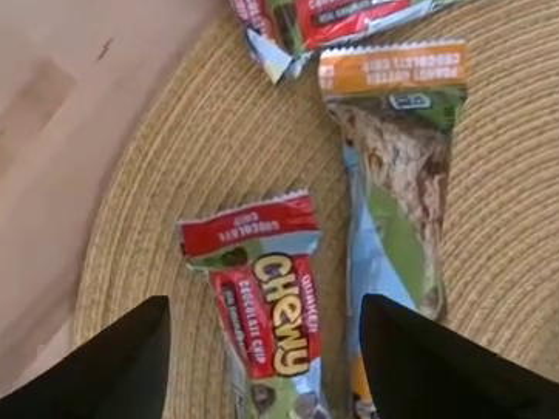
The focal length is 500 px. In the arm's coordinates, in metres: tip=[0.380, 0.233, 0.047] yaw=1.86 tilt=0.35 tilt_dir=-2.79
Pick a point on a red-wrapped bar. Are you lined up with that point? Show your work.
Red-wrapped bar: at (266, 342)
Going straight down, the gripper lands at: (255, 289)
Offset right in the image ~ 0.004 m
Offset up in the image ~ -0.016 m
Image right, in the arm's axes = (cos(yaw), sin(yaw)) = (cos(1.86), sin(1.86)) = (-0.285, 0.958)
Image up, in the arm's axes = (-sin(yaw), cos(yaw)) = (-0.958, -0.285)
Move = offset right * image right + offset up * image up = 0.004 * (-0.285, 0.958) + (-0.016) * (-0.958, -0.285) = (0.014, 0.008) m
New position = tip + move = (0.380, 0.233) + (0.014, 0.008) = (0.394, 0.241) m
Length of the move = sqrt(0.014**2 + 0.008**2) = 0.016 m
Lined up (within 0.02 m)? 0.016 < 0.02, so yes
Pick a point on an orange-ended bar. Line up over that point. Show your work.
Orange-ended bar: at (382, 195)
Going straight down, the gripper lands at: (255, 289)
Offset right in the image ~ 0.036 m
Offset up in the image ~ 0.027 m
Image right, in the arm's axes = (cos(yaw), sin(yaw)) = (cos(1.86), sin(1.86)) = (-0.285, 0.958)
Image up, in the arm's axes = (-sin(yaw), cos(yaw)) = (-0.958, -0.285)
Move = offset right * image right + offset up * image up = 0.036 * (-0.285, 0.958) + 0.027 * (-0.958, -0.285) = (-0.036, 0.027) m
New position = tip + move = (0.380, 0.233) + (-0.036, 0.027) = (0.344, 0.260) m
Length of the move = sqrt((-0.036)**2 + 0.027**2) = 0.045 m
Already lined up (within 0.02 m)? 0.045 >= 0.02, so no
